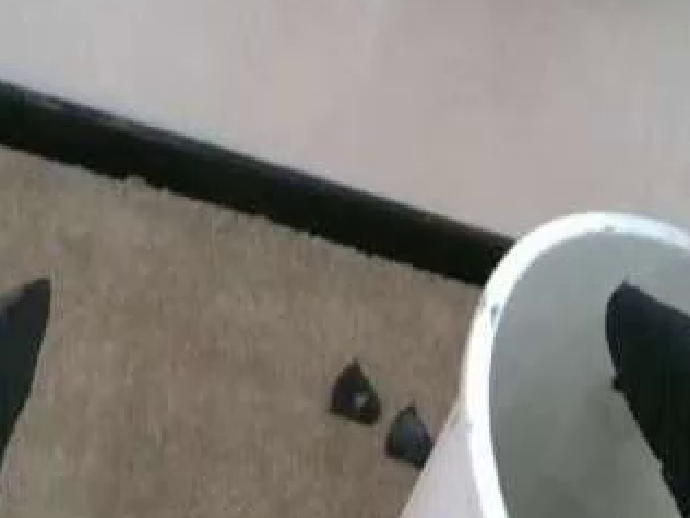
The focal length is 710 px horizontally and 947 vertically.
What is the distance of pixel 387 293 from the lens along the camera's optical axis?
0.70m

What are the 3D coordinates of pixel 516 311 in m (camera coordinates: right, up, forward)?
(0.085, -0.020, 0.361)

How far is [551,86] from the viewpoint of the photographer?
617 millimetres

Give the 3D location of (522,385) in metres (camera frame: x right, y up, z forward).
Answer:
(0.101, -0.055, 0.413)

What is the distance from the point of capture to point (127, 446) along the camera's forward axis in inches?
20.60

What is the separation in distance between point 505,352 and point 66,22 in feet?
1.36

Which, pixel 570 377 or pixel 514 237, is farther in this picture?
pixel 514 237

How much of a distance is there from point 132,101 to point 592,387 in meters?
0.41

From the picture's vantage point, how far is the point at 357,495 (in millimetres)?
574

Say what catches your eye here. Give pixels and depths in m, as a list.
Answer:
- bin (525,411): 0.429 m

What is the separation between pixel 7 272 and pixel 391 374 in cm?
34.2

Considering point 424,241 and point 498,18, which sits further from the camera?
point 424,241

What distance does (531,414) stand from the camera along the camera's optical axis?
434mm

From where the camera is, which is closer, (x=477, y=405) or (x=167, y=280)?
(x=477, y=405)

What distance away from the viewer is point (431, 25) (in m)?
0.58

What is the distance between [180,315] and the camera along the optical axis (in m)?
0.60

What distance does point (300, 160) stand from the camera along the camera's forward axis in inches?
25.95

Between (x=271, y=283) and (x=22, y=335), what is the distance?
21.45 inches
